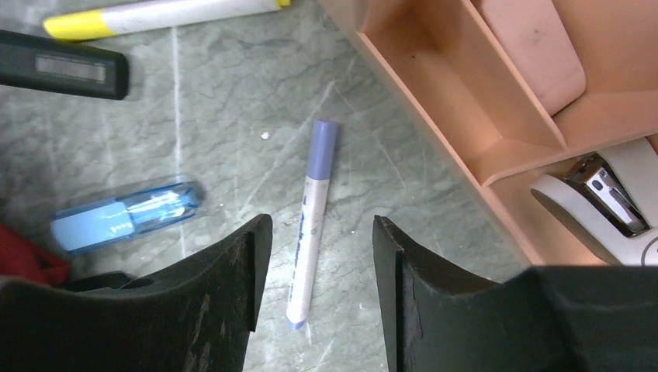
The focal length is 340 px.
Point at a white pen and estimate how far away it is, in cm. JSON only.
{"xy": [306, 256], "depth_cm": 19.1}
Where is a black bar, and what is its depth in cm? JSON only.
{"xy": [62, 70], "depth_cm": 16.7}
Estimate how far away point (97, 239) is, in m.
0.187
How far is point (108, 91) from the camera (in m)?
0.170
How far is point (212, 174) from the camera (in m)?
0.189
